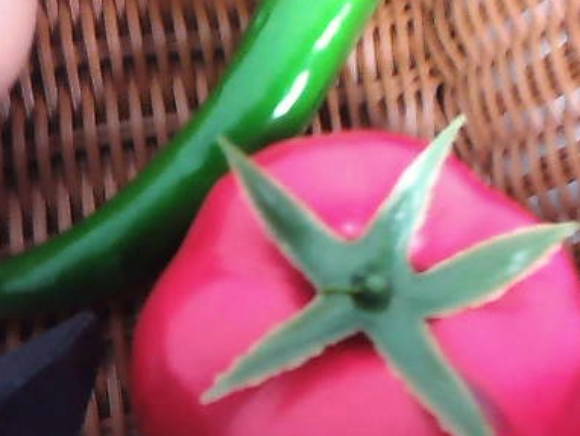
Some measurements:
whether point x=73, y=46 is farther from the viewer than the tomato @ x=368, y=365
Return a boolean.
True
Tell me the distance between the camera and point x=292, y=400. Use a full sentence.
Point x=292, y=400 is at a depth of 3.9 inches.
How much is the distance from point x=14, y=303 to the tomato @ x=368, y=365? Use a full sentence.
The estimated distance from the tomato @ x=368, y=365 to point x=14, y=303 is 3.3 inches.
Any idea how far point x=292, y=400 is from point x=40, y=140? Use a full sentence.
A string stretched from point x=292, y=400 to point x=40, y=140 would measure 4.0 inches.
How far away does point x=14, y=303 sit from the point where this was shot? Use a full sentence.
Measured from the camera, point x=14, y=303 is 5.8 inches away.
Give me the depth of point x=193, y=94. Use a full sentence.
Along the camera's viewing axis, point x=193, y=94 is 6.9 inches out.
